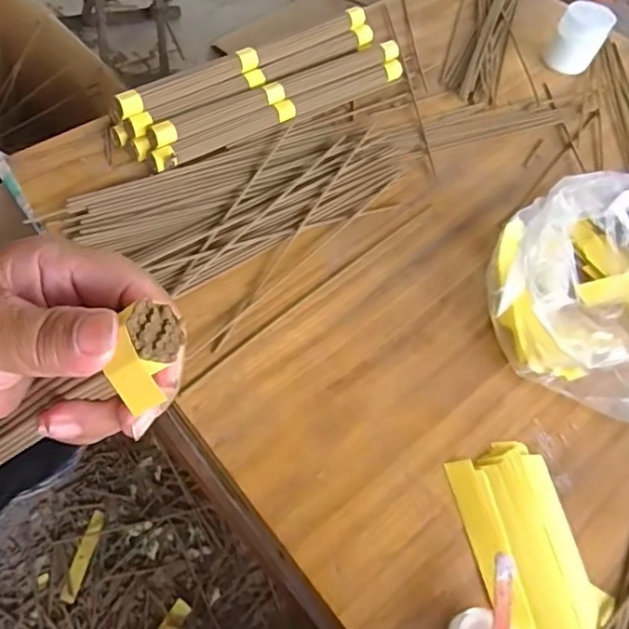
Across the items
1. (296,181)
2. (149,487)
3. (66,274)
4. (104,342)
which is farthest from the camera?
(149,487)

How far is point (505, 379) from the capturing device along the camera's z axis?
0.525 meters

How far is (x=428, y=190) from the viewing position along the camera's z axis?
24.40 inches

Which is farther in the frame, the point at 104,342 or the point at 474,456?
the point at 474,456

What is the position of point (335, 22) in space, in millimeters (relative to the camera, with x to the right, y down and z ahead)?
(22, -326, 656)

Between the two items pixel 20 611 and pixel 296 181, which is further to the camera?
pixel 20 611

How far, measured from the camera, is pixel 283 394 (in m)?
0.478

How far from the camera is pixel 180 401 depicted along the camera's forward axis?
0.454 m

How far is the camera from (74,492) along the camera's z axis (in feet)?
2.661

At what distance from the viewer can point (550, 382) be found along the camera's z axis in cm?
52.3

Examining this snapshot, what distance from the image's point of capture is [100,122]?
0.574m

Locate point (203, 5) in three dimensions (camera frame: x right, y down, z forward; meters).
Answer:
(-0.274, -0.765, 1.400)

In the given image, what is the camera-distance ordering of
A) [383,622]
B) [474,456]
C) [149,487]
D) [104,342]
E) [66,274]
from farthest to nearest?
[149,487], [474,456], [383,622], [66,274], [104,342]

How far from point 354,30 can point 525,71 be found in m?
0.224

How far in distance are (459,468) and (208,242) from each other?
0.868ft

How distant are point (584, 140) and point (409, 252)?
0.277m

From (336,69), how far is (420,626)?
0.522 metres

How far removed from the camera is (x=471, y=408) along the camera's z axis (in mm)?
507

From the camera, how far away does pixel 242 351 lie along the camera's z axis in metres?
0.488

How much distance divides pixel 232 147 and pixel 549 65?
0.423 metres

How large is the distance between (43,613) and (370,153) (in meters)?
0.660

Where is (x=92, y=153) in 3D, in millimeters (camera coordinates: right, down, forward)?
(-217, -157, 553)
